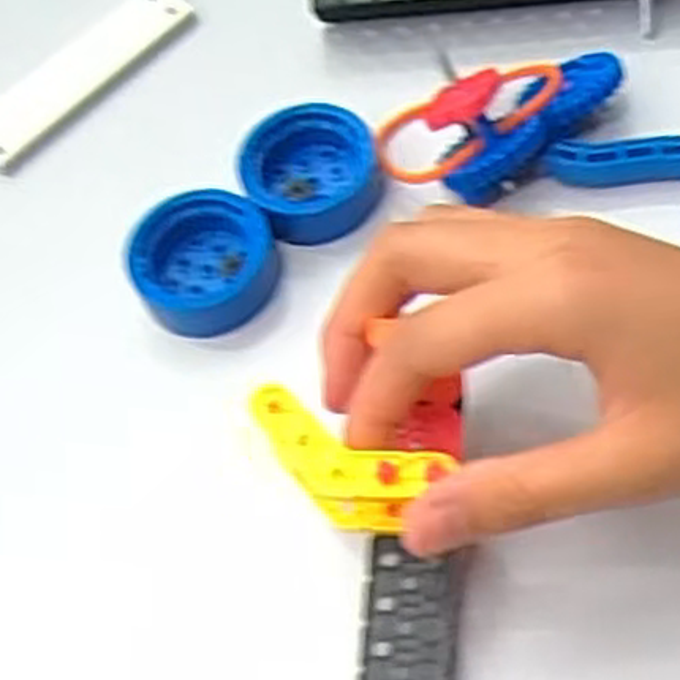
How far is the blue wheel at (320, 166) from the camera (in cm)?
40.2
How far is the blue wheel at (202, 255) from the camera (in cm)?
39.1
